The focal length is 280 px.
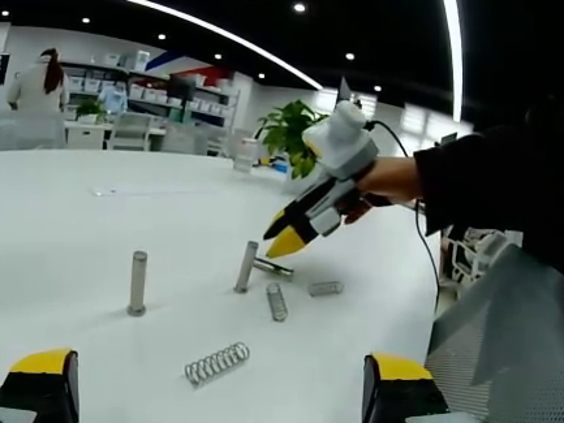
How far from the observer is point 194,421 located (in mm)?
128

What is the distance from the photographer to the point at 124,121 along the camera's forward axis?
2665 mm

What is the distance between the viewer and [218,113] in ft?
21.06

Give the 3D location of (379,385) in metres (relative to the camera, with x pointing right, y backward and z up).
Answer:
(0.038, -0.080, -0.060)

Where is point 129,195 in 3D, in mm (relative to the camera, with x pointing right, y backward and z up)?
(-304, -494, 35)

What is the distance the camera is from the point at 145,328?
7.50 inches

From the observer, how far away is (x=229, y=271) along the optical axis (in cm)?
33.1

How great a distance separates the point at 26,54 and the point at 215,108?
467.3 cm

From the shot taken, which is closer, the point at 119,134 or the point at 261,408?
the point at 261,408

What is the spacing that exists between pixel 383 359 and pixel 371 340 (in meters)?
0.20

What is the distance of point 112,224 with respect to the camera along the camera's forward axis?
1.145 feet

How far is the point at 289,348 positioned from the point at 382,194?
0.669 ft

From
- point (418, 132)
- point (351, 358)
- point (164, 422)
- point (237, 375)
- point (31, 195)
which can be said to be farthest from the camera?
point (418, 132)

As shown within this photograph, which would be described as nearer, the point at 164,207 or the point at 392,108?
the point at 164,207

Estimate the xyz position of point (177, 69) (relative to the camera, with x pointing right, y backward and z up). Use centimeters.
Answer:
(-233.5, -567.5, 349.0)

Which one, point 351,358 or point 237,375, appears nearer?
point 237,375

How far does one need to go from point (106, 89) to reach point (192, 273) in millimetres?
4795

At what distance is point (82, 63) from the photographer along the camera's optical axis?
147.68 inches

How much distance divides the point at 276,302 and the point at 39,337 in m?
0.23

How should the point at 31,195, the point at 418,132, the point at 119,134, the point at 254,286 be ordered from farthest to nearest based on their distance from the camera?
the point at 418,132 → the point at 119,134 → the point at 31,195 → the point at 254,286

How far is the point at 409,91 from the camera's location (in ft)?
16.15

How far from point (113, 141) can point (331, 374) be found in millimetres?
3220

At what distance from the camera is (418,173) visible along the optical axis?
0.31 meters
